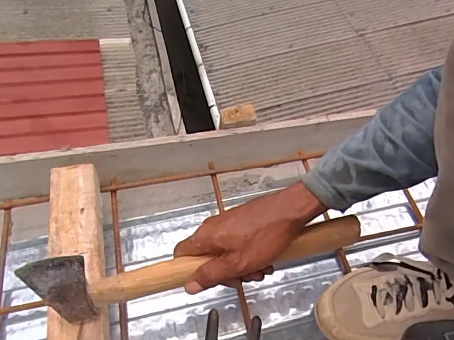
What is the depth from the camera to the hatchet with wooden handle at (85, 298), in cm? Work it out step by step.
Edges: (21, 281), (361, 233)
Physical size across the line of sight ≈ 36.0 cm
Size in the image = √((361 - 21)² + (281 - 233)²) = 343 px
Focal length ≈ 410 px
Depth = focal length × physical size / size in the image = 410 × 36.0 / 343 = 43.0 cm
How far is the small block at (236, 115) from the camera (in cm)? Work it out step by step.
Edges: (220, 116), (255, 111)
Physical size across the line of sight ≈ 5.5 cm
Size in the image = √((255 - 220)² + (116 - 111)²) = 35 px
Depth = focal length × physical size / size in the image = 410 × 5.5 / 35 = 64.4 cm
